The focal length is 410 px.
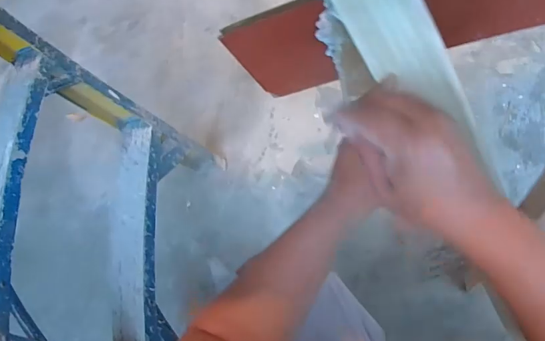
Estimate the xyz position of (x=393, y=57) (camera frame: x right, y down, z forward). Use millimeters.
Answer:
(127, -122, 415)

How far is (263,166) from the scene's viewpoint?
3.449ft

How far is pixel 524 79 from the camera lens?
97.3 centimetres

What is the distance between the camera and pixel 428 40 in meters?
0.34

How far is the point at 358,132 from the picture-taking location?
0.966ft

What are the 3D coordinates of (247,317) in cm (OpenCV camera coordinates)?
(-3.1, 15.0, 40.4)

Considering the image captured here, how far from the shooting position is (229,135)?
3.614 ft

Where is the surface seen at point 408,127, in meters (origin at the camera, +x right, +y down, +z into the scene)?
(0.090, -0.029, 0.262)

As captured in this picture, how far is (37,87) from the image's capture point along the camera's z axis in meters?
0.57

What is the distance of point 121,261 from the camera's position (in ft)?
2.38

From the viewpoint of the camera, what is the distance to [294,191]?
1.02 meters

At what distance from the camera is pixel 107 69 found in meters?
1.33
